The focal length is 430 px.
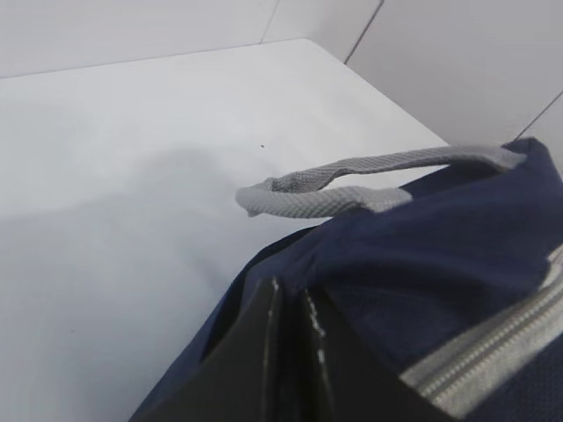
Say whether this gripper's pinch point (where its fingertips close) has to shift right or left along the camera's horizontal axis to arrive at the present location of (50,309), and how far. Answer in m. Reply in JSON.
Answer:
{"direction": "left", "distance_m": 0.145}

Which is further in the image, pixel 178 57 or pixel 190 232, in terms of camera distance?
pixel 178 57

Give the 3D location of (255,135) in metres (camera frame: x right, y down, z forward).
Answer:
(-0.031, -0.072, 0.510)

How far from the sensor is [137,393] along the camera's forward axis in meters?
0.260

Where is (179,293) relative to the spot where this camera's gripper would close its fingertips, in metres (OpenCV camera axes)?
(-0.077, 0.039, 0.198)

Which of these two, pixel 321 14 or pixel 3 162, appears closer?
pixel 3 162

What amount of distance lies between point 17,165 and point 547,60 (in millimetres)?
808

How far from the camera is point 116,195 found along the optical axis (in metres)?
0.354

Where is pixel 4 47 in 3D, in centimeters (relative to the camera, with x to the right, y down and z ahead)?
(-24.9, -13.4, 39.2)

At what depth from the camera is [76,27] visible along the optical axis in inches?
17.06

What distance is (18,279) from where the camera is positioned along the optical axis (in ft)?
0.900

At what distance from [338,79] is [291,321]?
0.692m

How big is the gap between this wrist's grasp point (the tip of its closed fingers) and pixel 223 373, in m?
0.048

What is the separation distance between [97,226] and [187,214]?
0.245 feet

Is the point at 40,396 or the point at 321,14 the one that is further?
the point at 321,14

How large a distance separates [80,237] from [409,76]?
756 mm

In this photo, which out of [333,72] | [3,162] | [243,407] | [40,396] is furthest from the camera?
[333,72]

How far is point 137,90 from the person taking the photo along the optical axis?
18.39 inches

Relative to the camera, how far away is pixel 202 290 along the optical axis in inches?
12.91

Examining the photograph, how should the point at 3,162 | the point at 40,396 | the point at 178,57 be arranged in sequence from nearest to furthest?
1. the point at 40,396
2. the point at 3,162
3. the point at 178,57

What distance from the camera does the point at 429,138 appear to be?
29.04 inches

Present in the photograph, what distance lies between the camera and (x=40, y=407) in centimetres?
23.3

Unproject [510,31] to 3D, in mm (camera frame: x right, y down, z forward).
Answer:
(402, -291, 766)

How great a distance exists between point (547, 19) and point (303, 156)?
1.723ft

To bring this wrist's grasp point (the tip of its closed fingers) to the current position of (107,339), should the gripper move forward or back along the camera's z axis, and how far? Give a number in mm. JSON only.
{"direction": "forward", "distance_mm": 152}

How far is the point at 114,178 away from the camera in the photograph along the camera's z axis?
366mm

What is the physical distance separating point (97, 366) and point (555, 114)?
824 mm
